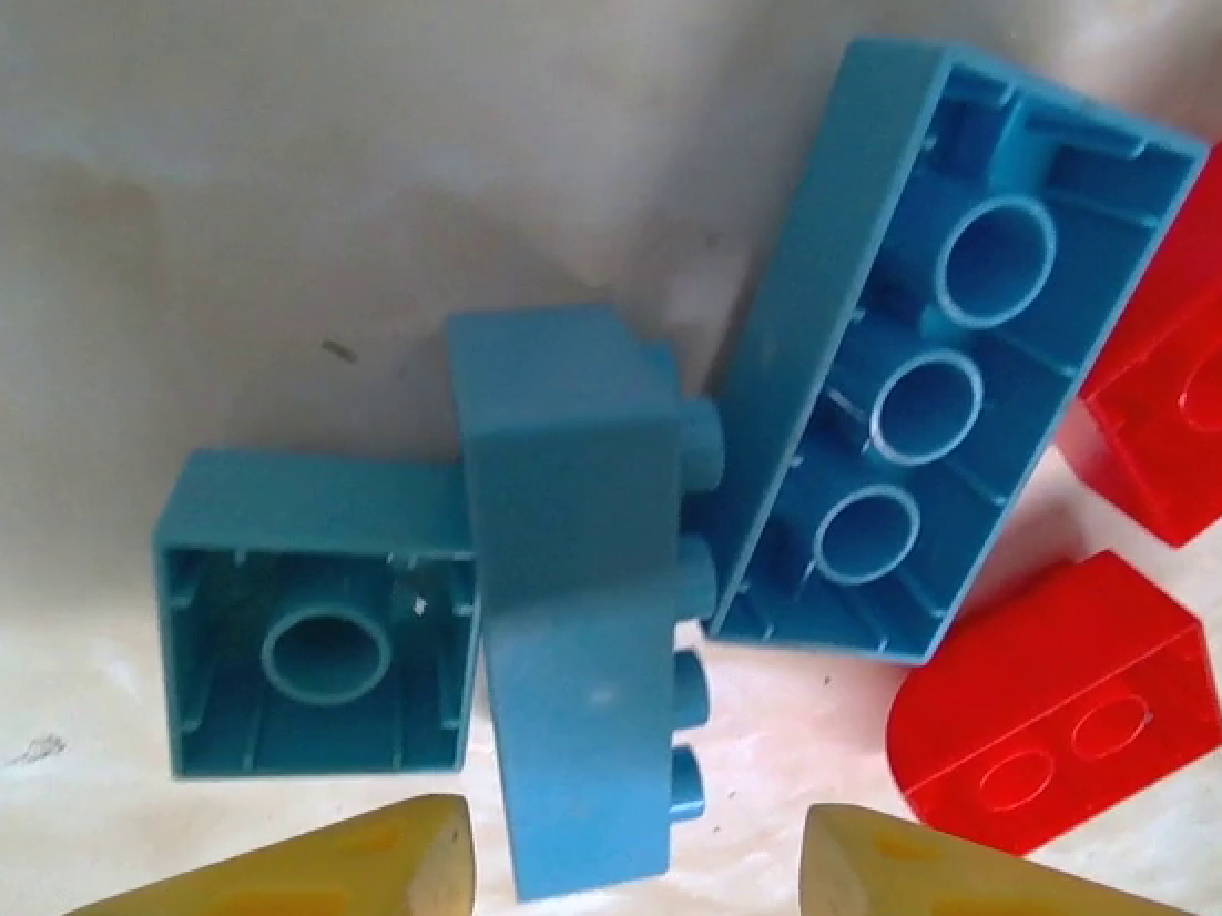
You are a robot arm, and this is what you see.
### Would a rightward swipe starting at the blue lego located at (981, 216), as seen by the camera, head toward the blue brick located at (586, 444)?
no

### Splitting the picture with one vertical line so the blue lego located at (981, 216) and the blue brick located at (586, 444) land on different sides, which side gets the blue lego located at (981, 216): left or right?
right

